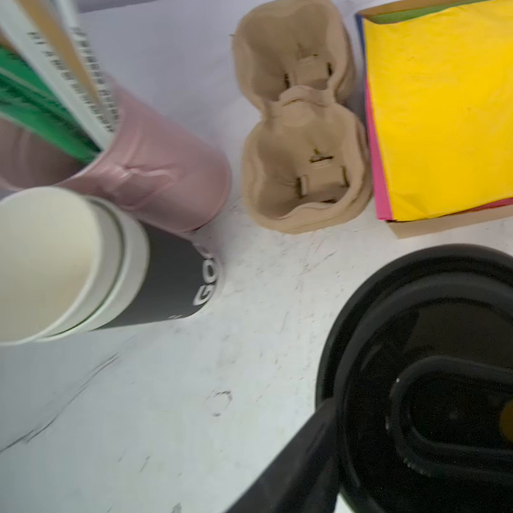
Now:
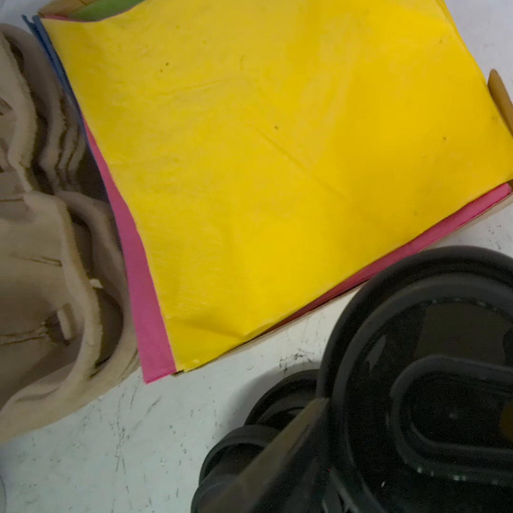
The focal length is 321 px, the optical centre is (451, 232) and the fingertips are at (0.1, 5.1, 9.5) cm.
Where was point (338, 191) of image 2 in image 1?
[494, 153]
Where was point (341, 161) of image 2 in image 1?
[500, 138]
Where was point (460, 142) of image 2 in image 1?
out of view
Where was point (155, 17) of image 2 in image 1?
[412, 31]
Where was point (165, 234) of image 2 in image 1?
[394, 147]
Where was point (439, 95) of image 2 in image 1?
out of view
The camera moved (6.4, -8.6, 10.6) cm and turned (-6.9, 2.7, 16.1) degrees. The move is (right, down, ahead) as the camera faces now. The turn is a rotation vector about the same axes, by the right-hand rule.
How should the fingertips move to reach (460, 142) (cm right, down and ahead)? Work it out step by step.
Match in image 1: out of view, so can't triangulate
Depth ≈ 17.9 cm
Right of the camera ≈ 0.5 cm
Down from the camera ≈ -4.7 cm
Offset = (right, down, depth) - fingertips = (0.5, -4.7, 17.9) - (0.1, 5.1, 9.5) = (0.4, -9.8, 8.4) cm
Between the fingers? no
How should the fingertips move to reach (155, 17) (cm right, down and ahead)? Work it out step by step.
Match in image 1: (412, 31)
Lens distortion: small
Without the rotation = (412, 31) rotated by (6.9, -2.7, -16.1) degrees = (327, -6)
Disparity in x = 327 - 155 = 172 px
Pixels from centre = 327 - 451 = -124 px
Depth = (focal length · move right - pixels from centre · move ahead) / disparity = (321 · 6.4 - (-124) · 10.6) / 172 = (2054.4 - (-1314.4)) / 172 = 3368.8 / 172 = 19.6 cm
Right of the camera ≈ -18.2 cm
Down from the camera ≈ -12.3 cm
Offset = (right, down, depth) - fingertips = (-18.2, -12.3, 19.6) - (0.1, 5.1, 9.5) = (-18.3, -17.4, 10.1) cm
Between the fingers? no
